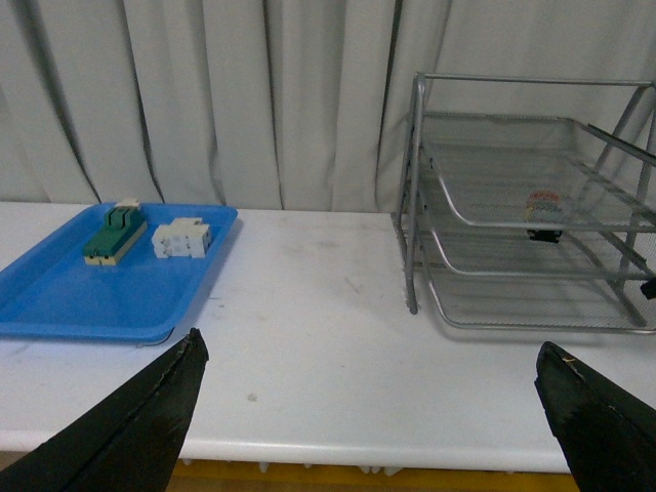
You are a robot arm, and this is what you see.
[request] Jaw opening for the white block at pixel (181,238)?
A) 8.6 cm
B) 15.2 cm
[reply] A
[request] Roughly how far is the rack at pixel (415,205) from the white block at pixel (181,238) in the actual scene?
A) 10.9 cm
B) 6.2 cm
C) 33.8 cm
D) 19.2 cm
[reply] C
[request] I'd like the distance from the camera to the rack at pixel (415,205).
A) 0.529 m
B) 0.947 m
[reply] A
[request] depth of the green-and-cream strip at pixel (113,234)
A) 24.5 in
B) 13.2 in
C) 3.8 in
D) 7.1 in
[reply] A
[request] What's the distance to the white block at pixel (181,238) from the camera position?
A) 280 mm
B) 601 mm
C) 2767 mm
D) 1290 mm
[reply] B
